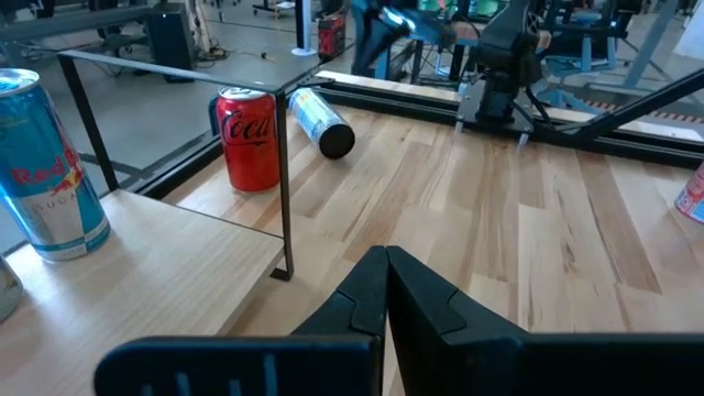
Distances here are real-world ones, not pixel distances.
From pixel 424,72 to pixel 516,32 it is 255.4 cm.
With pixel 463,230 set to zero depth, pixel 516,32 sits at 11.0 cm.
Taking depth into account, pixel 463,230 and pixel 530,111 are 33.8 cm apart.
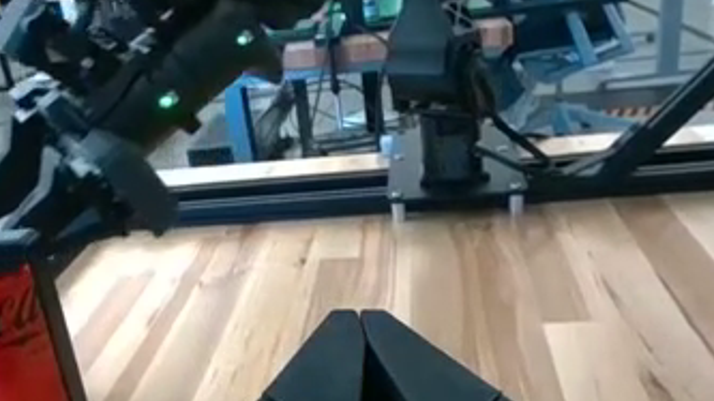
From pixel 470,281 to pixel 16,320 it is 32.2 cm.
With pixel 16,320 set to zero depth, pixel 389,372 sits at -29.3 cm.
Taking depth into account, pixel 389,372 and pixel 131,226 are 30.8 cm apart.
